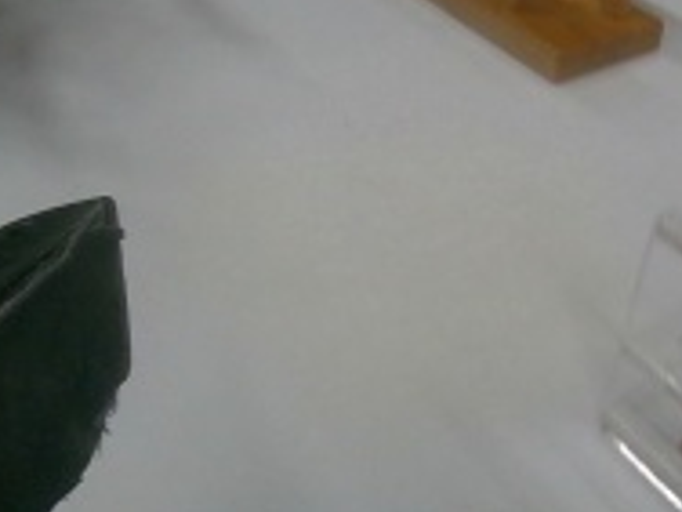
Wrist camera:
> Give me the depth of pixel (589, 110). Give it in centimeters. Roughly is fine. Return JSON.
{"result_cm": 32}
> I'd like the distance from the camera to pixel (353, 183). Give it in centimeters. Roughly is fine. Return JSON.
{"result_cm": 29}
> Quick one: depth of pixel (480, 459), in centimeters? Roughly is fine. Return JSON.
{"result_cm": 20}
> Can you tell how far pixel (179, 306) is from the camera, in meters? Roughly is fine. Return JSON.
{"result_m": 0.25}
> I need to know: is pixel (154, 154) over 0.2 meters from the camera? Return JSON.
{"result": true}
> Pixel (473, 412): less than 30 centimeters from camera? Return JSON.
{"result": true}
